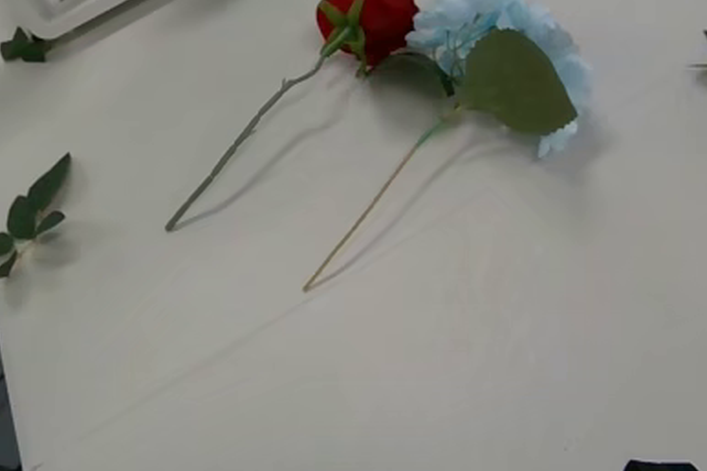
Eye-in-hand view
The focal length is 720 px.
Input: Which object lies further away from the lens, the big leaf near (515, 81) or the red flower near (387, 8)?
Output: The red flower.
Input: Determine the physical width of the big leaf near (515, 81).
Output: Approximately 0.089 metres.
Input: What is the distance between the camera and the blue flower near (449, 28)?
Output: Approximately 0.594 metres.
